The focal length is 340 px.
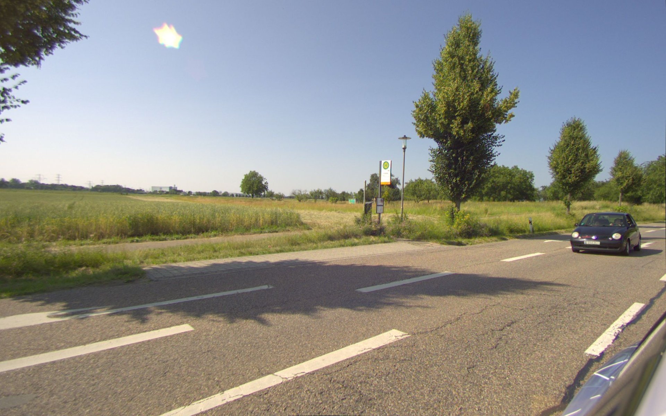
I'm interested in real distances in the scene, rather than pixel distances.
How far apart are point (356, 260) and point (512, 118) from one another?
473 inches

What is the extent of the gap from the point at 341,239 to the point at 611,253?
9.22 m

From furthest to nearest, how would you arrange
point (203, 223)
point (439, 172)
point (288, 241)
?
point (439, 172)
point (203, 223)
point (288, 241)

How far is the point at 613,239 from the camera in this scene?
446 inches

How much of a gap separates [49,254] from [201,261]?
3.30 meters

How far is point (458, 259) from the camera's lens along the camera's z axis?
10091mm

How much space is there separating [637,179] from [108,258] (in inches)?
2198

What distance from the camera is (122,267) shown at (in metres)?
7.75

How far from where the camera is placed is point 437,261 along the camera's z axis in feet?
31.5

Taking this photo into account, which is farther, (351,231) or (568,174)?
(568,174)

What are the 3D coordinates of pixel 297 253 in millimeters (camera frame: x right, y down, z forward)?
(-978, 1488, 10747)

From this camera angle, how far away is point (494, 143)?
1828cm

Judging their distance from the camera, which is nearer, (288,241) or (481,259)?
(481,259)

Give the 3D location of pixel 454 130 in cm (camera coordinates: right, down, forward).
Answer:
(636, -355, 1733)

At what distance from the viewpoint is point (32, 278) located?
7.04m

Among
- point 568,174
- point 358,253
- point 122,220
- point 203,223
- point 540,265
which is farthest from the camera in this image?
point 568,174

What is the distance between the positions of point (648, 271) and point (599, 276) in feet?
6.13

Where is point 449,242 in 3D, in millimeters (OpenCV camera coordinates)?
(5208, 1582, 14877)

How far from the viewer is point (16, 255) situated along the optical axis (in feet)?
24.3

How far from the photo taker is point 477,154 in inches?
698

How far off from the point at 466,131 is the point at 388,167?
5.34 metres

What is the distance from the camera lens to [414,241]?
48.3 feet

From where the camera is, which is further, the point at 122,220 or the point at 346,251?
the point at 122,220
